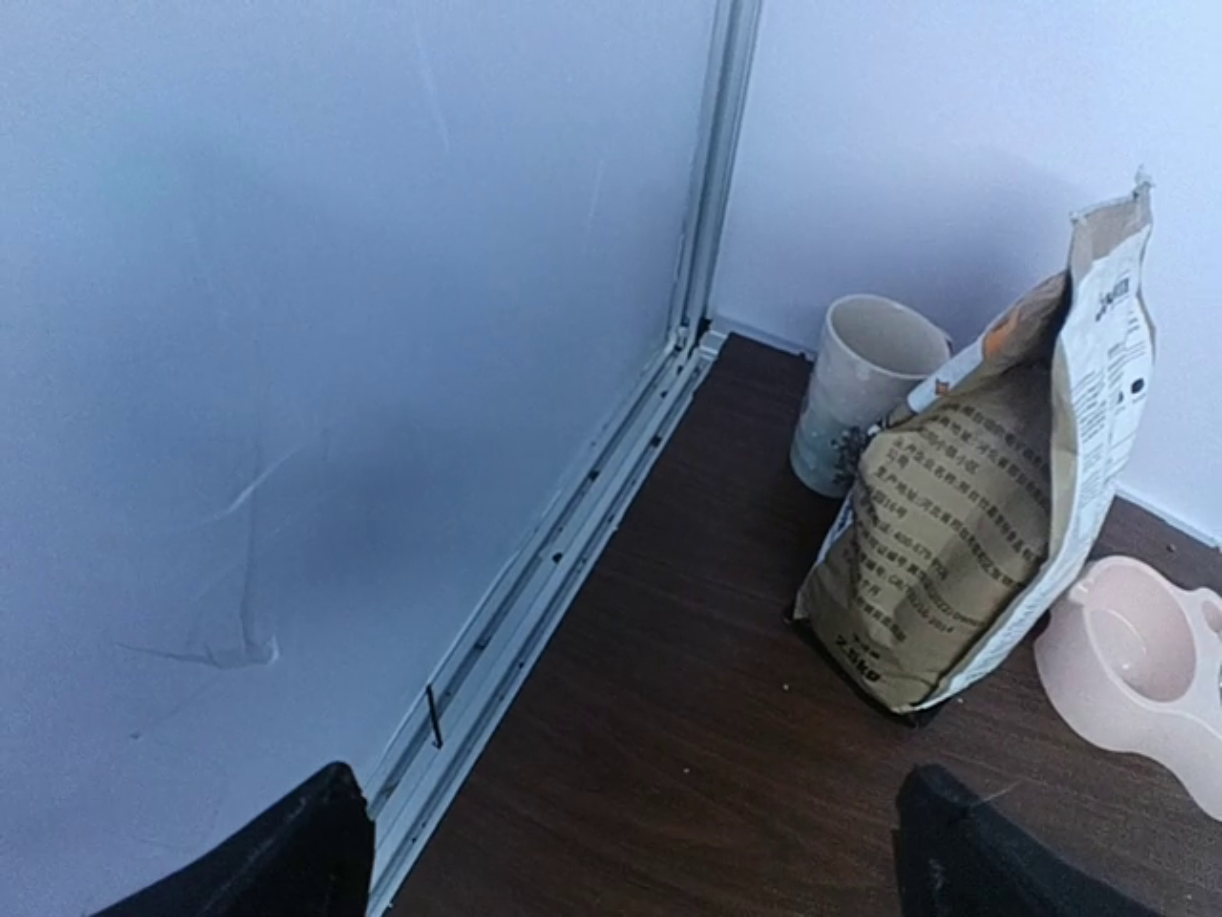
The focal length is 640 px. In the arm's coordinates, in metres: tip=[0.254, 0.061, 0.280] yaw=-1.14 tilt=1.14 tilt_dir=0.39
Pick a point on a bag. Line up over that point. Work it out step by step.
Bag: at (969, 524)
Spot straight below the gripper: (591, 903)
Gap right in the picture ≈ 0.171 m
Gap up in the picture ≈ 0.147 m
Picture right, in the arm's axes = (cos(yaw), sin(yaw)) = (cos(-1.14), sin(-1.14)) = (0.418, -0.909)
Picture up, in the arm's axes = (-sin(yaw), cos(yaw)) = (0.909, 0.418)
Move = gap right × picture right + gap up × picture up = 0.171 × (0.418, -0.909) + 0.147 × (0.909, 0.418) = (0.205, -0.094) m
Goal = tip + move = (0.254, 0.061) + (0.205, -0.094) = (0.459, -0.033) m
Length of the move = √(0.205² + (-0.094)²) = 0.226 m
Lined up to begin with (within 0.02 m)? 0.226 ≥ 0.02, so no
